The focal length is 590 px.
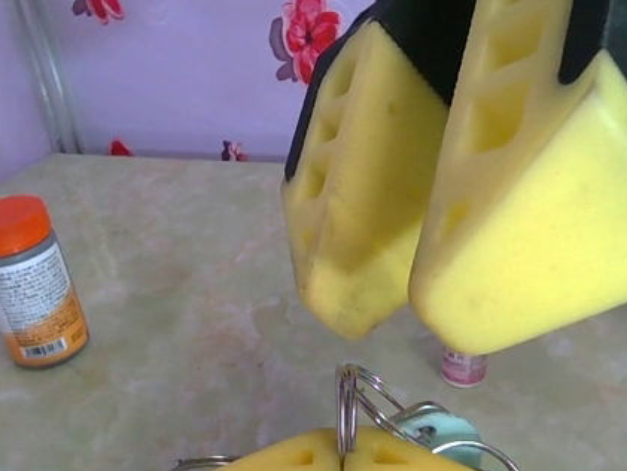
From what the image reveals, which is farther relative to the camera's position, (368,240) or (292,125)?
(292,125)

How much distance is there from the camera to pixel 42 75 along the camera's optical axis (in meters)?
0.78

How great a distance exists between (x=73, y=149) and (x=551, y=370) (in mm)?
709

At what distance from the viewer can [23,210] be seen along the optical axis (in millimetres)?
374

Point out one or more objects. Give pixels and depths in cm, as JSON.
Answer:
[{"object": "small pink-and-white cap", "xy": [463, 367], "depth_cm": 34.9}]

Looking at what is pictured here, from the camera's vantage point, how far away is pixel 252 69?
0.71m

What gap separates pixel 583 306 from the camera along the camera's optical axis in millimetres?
78

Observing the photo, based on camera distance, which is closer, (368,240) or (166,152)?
(368,240)

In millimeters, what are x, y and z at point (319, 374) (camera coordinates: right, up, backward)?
(4, -90, -378)

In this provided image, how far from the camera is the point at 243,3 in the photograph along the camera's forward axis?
2.227ft

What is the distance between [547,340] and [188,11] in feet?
1.82

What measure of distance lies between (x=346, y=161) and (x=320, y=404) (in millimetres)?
271

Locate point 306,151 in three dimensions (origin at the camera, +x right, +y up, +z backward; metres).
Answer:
(-0.002, 0.018, -0.126)

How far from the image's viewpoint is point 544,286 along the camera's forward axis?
7.7 cm

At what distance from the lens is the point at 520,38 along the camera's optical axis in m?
0.08

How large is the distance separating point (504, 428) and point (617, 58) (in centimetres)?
29.8

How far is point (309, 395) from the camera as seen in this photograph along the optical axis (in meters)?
0.36

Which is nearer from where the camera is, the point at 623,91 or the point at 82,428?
the point at 623,91
